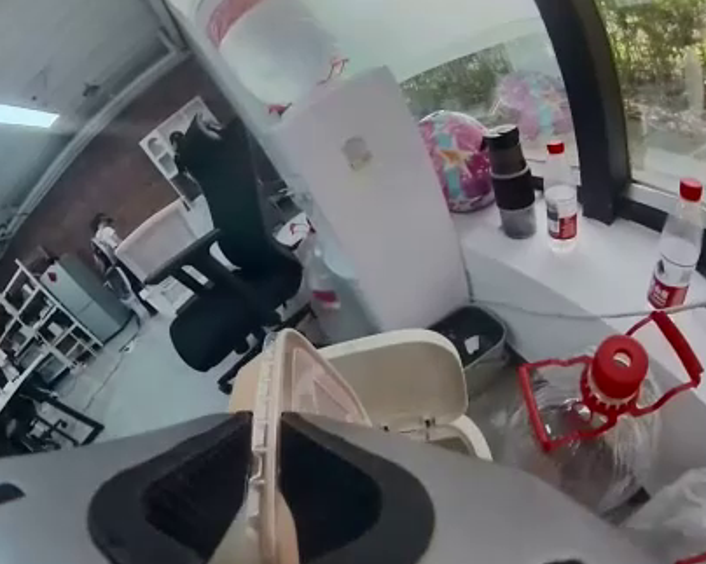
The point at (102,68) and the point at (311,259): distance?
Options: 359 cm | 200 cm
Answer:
359 cm
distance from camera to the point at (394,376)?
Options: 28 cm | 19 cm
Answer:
28 cm
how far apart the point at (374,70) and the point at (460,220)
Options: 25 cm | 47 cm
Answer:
47 cm
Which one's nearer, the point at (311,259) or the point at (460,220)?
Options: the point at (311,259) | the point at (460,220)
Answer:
the point at (460,220)
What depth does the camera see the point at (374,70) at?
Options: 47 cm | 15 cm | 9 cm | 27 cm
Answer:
47 cm
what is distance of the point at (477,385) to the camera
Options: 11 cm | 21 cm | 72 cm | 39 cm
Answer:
72 cm
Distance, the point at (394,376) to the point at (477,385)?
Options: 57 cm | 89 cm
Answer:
57 cm
